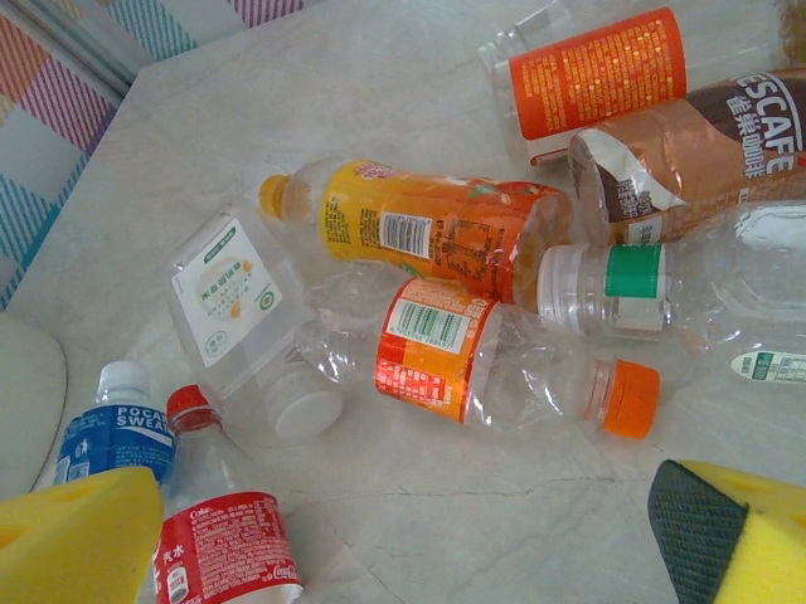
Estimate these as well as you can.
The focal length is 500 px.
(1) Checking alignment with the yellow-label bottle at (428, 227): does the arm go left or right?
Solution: Right
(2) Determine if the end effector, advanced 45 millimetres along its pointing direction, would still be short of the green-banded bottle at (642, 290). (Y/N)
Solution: Y
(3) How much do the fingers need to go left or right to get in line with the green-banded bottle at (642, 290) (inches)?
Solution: 3.6 inches right
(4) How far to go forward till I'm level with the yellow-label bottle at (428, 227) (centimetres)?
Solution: 16.0 centimetres
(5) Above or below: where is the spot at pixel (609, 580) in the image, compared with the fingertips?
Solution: Below
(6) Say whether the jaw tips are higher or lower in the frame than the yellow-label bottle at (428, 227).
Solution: Lower
